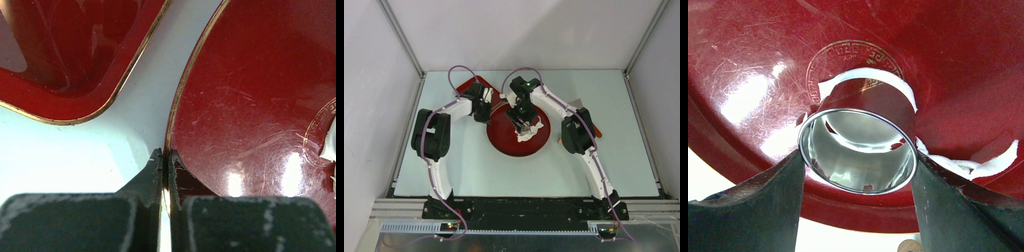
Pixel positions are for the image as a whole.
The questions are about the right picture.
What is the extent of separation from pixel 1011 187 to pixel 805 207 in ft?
0.622

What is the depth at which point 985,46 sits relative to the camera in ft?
0.414

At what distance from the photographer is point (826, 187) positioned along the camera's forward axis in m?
0.235

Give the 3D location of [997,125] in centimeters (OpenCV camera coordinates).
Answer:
(10.0, 0.0, 15.6)

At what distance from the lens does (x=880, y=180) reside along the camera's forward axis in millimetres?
145

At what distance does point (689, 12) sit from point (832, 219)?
209 millimetres

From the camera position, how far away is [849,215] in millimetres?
236

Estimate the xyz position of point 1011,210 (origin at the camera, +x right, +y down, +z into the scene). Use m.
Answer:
(0.034, 0.019, 0.049)

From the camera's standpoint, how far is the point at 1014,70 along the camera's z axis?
0.132 metres

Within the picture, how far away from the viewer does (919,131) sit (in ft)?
0.558

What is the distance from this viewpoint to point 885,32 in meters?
0.131

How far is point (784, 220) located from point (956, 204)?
71 mm

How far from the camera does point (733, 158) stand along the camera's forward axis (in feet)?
0.708

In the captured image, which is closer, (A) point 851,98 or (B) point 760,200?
(B) point 760,200

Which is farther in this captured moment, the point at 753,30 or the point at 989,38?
the point at 753,30

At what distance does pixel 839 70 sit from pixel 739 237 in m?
0.113

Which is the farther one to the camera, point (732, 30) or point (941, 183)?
point (732, 30)
